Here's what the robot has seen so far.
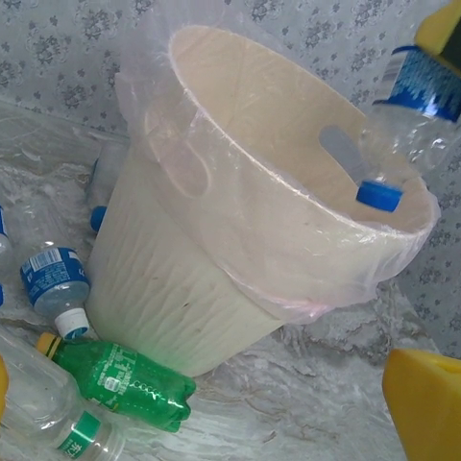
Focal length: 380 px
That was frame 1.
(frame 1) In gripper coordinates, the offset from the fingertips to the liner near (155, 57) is 26 millimetres left, 68 millimetres up and 212 millimetres forward.
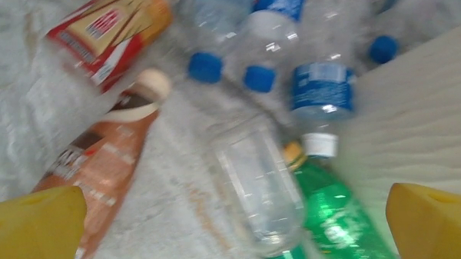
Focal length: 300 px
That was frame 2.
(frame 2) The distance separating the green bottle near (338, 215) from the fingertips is 200 millimetres.
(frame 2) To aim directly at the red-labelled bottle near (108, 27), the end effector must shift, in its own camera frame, up.
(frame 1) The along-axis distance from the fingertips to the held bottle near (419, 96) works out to 199 millimetres.
